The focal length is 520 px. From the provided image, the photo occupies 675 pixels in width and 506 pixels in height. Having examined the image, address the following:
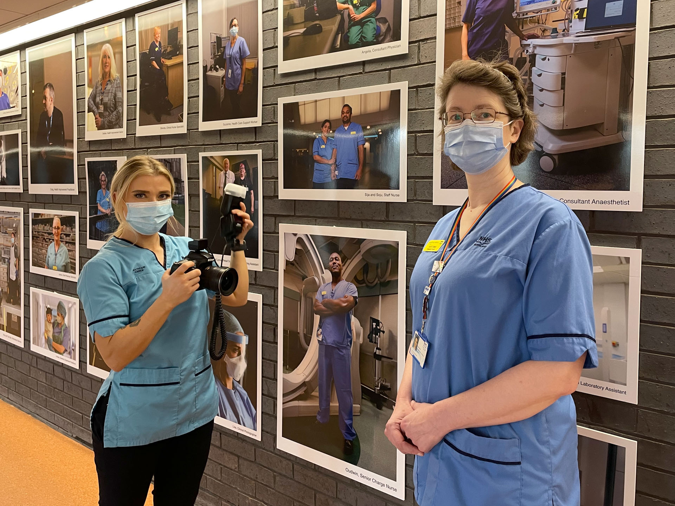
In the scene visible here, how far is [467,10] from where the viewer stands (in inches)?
72.8

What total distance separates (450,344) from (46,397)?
368 centimetres

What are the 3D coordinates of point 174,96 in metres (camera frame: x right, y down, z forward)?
(-0.88, -0.85, 2.84)

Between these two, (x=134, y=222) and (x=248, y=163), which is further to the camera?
(x=248, y=163)

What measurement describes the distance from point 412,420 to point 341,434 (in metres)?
1.08

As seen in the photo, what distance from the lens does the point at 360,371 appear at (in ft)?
7.27

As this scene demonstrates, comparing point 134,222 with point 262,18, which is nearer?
point 134,222

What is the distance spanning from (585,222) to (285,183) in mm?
1296

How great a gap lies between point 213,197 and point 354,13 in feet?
3.82

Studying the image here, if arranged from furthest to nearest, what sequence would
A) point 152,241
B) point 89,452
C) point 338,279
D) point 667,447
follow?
point 89,452
point 338,279
point 152,241
point 667,447

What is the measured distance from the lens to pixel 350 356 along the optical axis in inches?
88.4

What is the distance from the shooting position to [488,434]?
121 centimetres

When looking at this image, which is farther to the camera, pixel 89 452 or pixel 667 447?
pixel 89 452

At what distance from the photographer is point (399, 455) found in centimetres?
208

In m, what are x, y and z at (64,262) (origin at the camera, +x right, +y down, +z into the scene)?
(-1.87, 0.06, 3.58)

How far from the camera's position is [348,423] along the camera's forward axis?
2.27m

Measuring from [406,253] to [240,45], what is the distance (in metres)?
1.34

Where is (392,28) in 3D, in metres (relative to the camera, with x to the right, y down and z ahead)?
(0.21, -0.87, 2.03)

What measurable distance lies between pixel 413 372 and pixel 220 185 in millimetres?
1650

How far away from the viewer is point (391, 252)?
2102mm

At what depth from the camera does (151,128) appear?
2.97 metres

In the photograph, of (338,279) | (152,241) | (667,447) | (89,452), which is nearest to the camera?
(667,447)

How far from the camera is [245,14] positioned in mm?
2506
